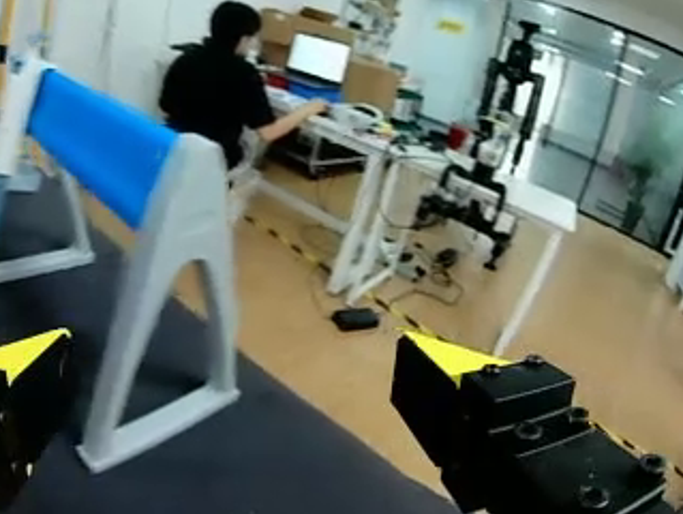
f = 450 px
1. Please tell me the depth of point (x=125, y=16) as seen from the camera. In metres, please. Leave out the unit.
2.21
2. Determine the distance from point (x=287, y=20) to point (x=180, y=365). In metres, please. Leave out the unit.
3.10
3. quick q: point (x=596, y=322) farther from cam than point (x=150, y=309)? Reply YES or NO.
YES
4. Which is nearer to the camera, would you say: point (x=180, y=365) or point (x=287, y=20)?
point (x=180, y=365)
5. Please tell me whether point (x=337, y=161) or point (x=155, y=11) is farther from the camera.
point (x=337, y=161)
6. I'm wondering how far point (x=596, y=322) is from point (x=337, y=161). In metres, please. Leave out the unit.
2.33
